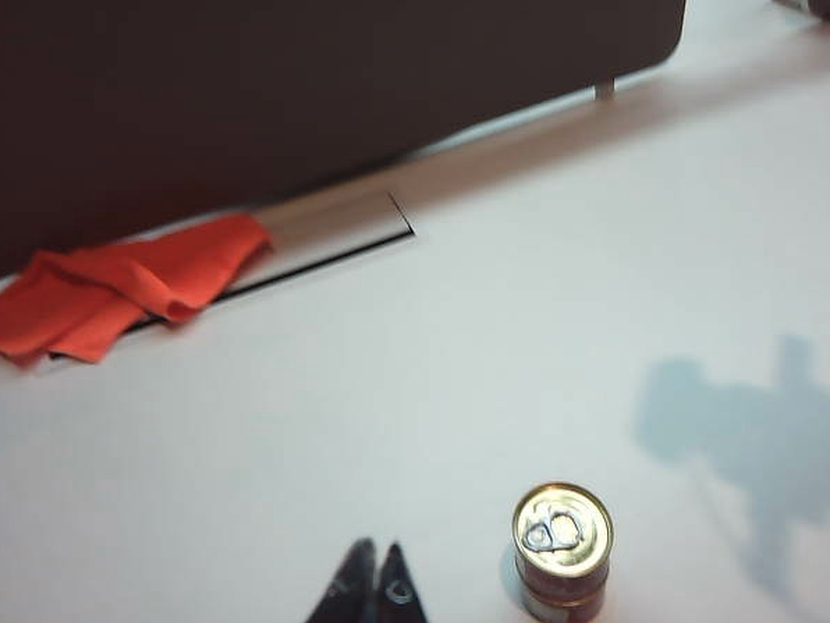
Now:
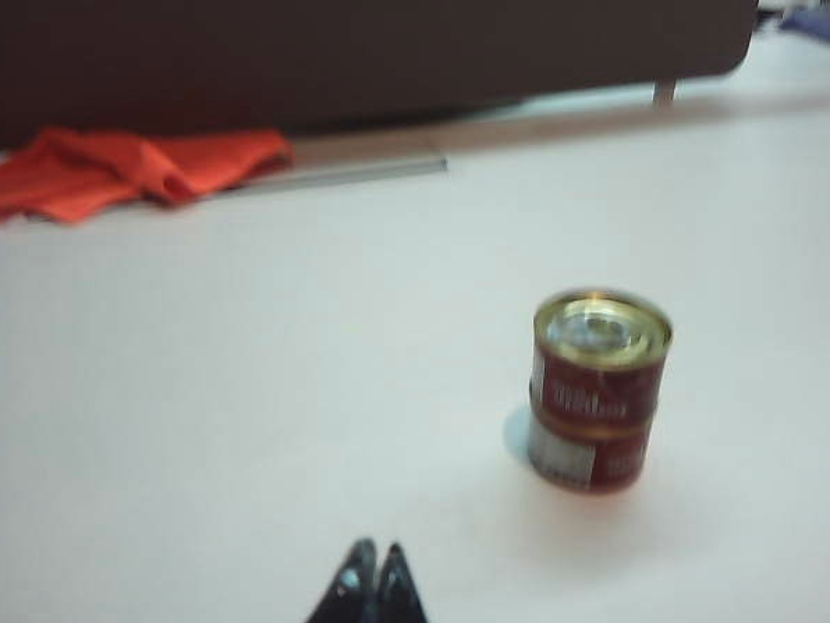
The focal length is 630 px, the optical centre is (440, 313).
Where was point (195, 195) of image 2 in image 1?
[196, 311]
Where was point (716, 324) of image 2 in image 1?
[658, 418]
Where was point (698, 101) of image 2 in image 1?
[638, 88]
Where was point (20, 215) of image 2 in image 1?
[45, 357]
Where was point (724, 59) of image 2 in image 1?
[657, 49]
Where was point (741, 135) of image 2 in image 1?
[680, 146]
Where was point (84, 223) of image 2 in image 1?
[106, 359]
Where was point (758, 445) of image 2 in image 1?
[689, 553]
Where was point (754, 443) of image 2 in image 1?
[686, 552]
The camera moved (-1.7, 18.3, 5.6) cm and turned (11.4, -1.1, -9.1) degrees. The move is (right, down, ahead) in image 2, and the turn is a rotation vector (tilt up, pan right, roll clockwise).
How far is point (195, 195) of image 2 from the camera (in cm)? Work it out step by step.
Same point in image 1: (196, 311)
Lens distortion: small
Corrected for the turn = (196, 311) rotated by (-11.4, 1.1, 9.1) degrees = (200, 399)
Shift in y = 399 − 195 = 204 px
Pixels from centre = 399 − 313 = 86 px
Depth = (focal length × move down − pixels from centre × move ahead) / shift = (630 × 18.3 − 86 × 5.6) / 204 = (11529 − 481.6) / 204 = 11047.4 / 204 = 54.2 cm
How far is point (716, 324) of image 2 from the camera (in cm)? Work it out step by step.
Same point in image 1: (658, 418)
Lens distortion: small
Corrected for the turn = (658, 418) rotated by (-11.4, 1.1, 9.1) degrees = (654, 591)
Shift in y = 591 − 324 = 267 px
Pixels from centre = 591 − 313 = 278 px
Depth = (focal length × move down − pixels from centre × move ahead) / shift = (630 × 18.3 − 278 × 5.6) / 267 = (11529 − 1556.8) / 267 = 9972.2 / 267 = 37.3 cm
